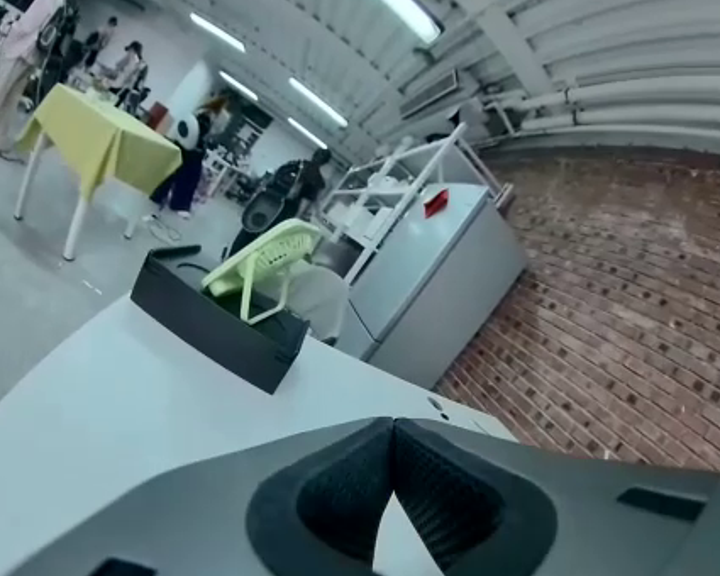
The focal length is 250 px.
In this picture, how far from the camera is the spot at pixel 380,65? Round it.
Around 2.5 meters
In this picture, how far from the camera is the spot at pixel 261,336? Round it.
Around 0.3 meters
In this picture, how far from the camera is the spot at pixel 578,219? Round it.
Around 1.1 meters
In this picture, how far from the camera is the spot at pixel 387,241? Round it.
Around 1.5 meters
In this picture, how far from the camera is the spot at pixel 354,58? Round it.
Around 2.6 meters
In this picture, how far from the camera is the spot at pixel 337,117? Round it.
Around 3.9 meters
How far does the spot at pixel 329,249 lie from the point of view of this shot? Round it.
Around 2.3 meters
